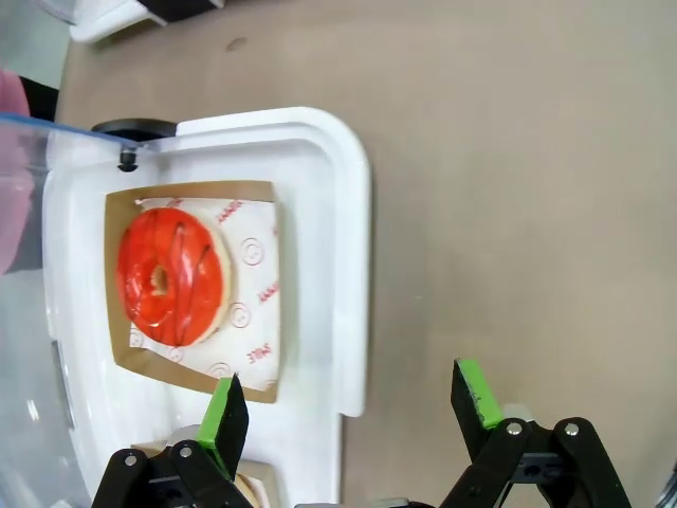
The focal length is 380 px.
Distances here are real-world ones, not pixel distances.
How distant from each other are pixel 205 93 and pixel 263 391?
0.214 metres

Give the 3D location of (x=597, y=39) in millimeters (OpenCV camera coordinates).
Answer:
(172, -146, 181)

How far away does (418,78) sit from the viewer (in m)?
0.217

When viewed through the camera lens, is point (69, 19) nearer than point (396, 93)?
No

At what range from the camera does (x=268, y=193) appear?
225 mm

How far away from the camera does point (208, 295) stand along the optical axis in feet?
0.749

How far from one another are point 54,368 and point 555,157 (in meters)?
0.456

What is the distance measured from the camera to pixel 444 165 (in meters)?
0.217

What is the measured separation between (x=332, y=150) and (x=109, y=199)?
0.167 m

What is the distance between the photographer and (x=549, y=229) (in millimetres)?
203

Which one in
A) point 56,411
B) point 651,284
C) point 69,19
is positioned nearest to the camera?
point 651,284

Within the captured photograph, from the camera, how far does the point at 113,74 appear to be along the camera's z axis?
0.283m

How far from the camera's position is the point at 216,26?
0.251m

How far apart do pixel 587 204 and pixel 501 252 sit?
6.3 centimetres

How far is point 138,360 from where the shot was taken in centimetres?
25.8

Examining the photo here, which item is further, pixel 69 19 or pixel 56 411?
pixel 56 411

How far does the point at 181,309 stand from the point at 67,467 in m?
0.288

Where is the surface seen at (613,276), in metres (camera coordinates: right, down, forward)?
(0.169, 0.011, 0.193)

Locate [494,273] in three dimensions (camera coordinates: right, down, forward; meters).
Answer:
(0.093, 0.008, 0.214)

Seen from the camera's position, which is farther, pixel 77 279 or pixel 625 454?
pixel 77 279

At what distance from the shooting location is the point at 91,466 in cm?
31.5

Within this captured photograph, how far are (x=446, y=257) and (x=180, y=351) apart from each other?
201 mm

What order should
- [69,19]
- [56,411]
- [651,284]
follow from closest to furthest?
1. [651,284]
2. [69,19]
3. [56,411]
